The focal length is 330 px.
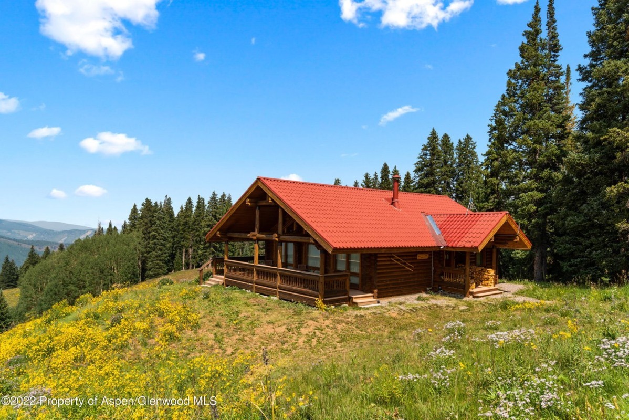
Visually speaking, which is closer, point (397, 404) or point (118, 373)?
point (397, 404)

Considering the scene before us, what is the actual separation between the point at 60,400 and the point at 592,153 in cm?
2487

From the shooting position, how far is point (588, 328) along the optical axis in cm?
661

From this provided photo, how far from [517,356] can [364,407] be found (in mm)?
2593

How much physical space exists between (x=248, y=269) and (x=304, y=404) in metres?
14.0

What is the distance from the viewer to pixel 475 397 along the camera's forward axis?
4.17m

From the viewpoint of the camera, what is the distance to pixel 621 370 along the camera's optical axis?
4.05 metres

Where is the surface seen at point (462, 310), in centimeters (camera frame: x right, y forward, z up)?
(608, 1338, -413)

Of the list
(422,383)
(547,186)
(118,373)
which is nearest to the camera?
(422,383)

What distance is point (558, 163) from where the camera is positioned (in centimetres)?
2319

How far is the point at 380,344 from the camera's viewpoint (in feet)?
29.5

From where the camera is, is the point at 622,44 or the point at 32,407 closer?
the point at 32,407

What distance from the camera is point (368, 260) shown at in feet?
51.7

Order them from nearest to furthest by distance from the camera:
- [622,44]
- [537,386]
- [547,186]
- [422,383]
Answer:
[537,386] < [422,383] < [622,44] < [547,186]

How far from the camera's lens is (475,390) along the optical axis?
4312 millimetres

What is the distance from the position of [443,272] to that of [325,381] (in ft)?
44.0

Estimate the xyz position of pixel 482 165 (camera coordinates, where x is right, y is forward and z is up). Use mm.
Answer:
(14246, 27625, 3812)

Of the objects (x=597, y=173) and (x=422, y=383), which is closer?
(x=422, y=383)

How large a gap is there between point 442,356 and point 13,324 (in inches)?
3131

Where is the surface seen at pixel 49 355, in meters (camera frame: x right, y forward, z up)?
(-7.53, 9.25, -4.13)

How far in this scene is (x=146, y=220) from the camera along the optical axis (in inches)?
2911

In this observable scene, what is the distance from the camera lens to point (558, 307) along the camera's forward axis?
10672 mm

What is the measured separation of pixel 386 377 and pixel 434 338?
381 cm
